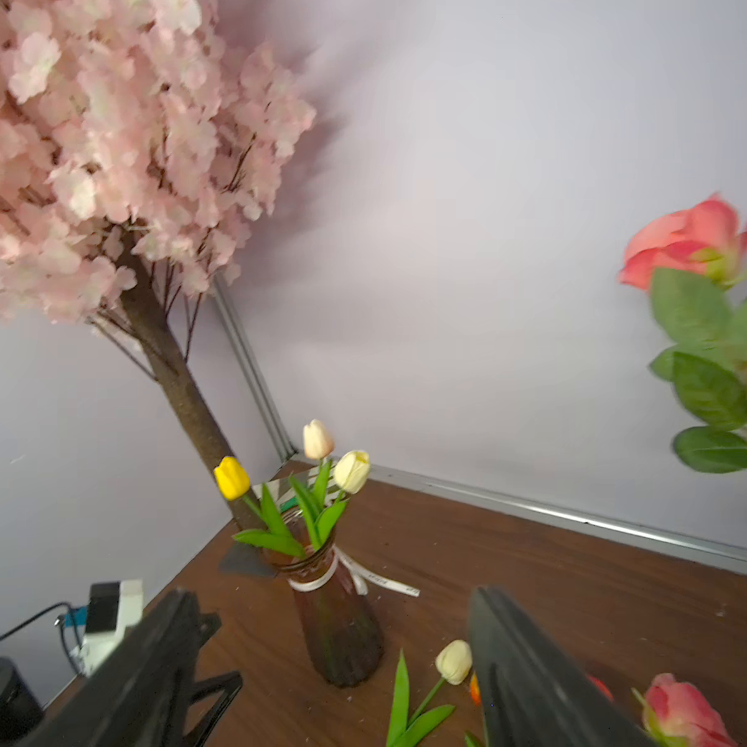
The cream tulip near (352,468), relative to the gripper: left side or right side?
Right.
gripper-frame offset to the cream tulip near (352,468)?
Right 39 mm; down 192 mm; forward 292 mm.
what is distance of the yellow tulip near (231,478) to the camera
~491 mm.
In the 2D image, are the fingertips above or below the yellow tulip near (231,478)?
Below.
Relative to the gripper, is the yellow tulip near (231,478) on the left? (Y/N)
Y.
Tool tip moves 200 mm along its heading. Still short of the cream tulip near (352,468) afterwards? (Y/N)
Y.
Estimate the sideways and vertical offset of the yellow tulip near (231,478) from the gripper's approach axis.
Left 98 mm; down 233 mm.
